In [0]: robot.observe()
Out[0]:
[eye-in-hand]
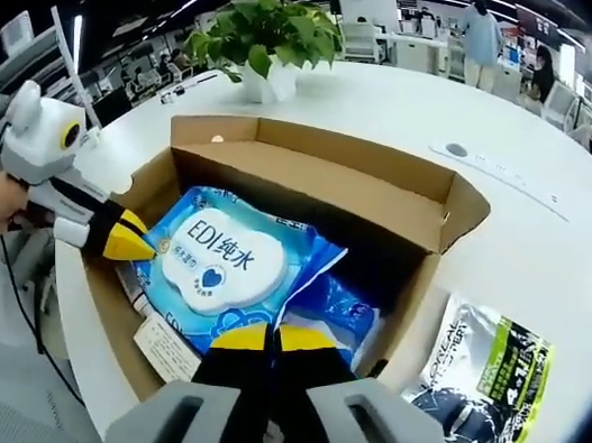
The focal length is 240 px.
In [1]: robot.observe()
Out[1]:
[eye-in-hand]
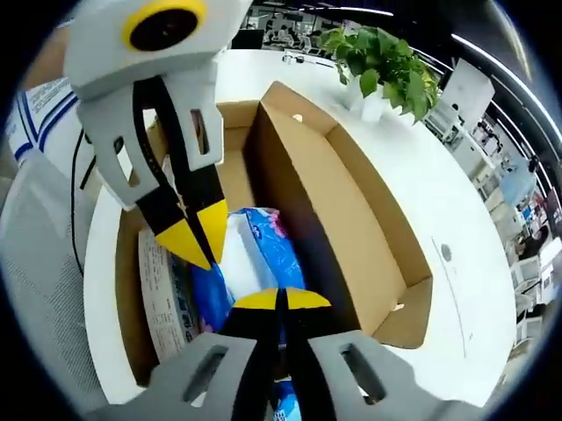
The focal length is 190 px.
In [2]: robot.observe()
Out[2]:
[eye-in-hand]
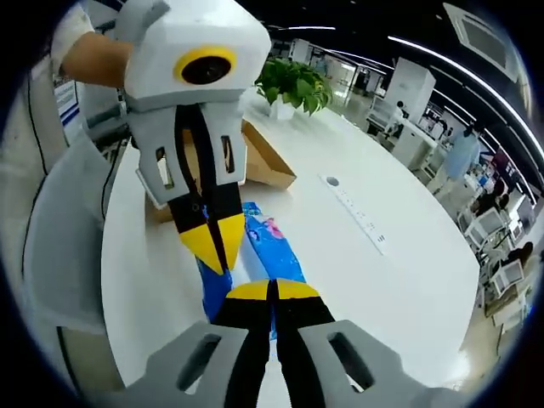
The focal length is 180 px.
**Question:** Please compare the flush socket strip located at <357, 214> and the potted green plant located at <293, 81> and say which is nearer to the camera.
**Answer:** The flush socket strip

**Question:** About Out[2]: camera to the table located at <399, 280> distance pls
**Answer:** 297 millimetres

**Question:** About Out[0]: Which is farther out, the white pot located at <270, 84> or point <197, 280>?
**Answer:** The white pot located at <270, 84>

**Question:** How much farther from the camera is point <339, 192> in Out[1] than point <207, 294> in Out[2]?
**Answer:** 73 millimetres

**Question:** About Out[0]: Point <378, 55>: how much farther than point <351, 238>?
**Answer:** 2134 millimetres

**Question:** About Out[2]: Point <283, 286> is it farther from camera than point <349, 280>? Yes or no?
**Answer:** No

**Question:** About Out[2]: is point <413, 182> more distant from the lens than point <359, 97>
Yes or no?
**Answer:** No

